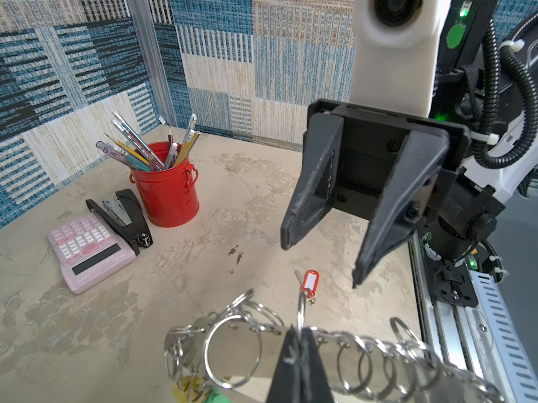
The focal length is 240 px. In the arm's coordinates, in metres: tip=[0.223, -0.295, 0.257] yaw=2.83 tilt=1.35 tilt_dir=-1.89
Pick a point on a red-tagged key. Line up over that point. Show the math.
Red-tagged key: pixel (310, 281)
Going straight down, the gripper lands: below the image
Gap right in the image ≈ 0.034 m
Gap up in the image ≈ 0.183 m
Image right, in the arm's axes = (cos(yaw), sin(yaw)) = (cos(2.83), sin(2.83)) = (-0.952, 0.307)
Image up, in the arm's axes = (-sin(yaw), cos(yaw)) = (-0.307, -0.952)
Move = gap right × image right + gap up × image up = 0.034 × (-0.952, 0.307) + 0.183 × (-0.307, -0.952) = (-0.089, -0.164) m
Goal = tip + move = (0.223, -0.295) + (-0.089, -0.164) = (0.134, -0.459) m
Distance to move = √((-0.089)² + (-0.164)²) = 0.187 m
Lined up before moving (within 0.02 m)? 0.187 ≥ 0.02, so no
